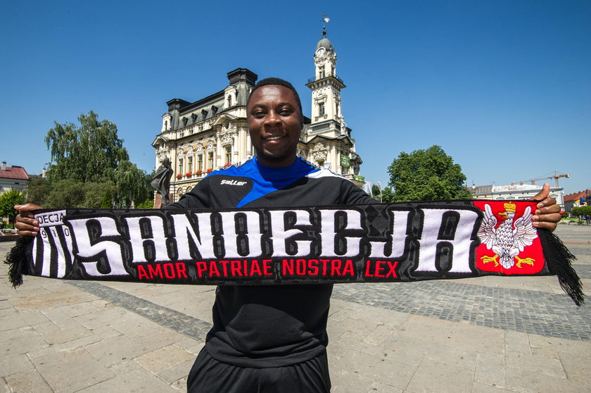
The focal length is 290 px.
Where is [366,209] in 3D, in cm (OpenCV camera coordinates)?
(43, 8, 177)

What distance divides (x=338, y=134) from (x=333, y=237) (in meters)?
39.5

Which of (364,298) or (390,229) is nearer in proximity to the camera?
(390,229)

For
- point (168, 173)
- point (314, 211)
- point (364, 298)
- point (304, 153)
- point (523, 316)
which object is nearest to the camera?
point (314, 211)

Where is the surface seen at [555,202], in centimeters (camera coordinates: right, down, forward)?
(143, 3, 162)

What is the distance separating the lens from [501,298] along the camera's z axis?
6242 millimetres

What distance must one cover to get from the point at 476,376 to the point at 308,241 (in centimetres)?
290

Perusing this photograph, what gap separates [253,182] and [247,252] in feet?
1.40

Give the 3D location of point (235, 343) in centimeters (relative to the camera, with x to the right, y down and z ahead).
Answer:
(-29, 72, 144)

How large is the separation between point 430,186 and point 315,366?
36735 millimetres

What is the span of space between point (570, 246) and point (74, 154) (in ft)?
133

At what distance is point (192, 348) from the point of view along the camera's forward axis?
12.6 feet

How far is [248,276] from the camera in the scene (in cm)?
166

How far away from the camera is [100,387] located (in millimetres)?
2994

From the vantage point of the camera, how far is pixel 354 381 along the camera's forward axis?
10.3 ft

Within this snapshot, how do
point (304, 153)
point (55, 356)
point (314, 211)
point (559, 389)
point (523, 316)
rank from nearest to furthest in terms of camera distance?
point (314, 211), point (559, 389), point (55, 356), point (523, 316), point (304, 153)

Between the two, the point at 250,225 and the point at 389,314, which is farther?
the point at 389,314

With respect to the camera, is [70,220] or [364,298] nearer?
[70,220]

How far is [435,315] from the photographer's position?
16.9 ft

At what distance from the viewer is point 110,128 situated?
105 feet

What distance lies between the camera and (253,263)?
170cm

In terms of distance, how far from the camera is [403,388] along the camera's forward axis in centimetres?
299

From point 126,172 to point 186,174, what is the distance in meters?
10.5
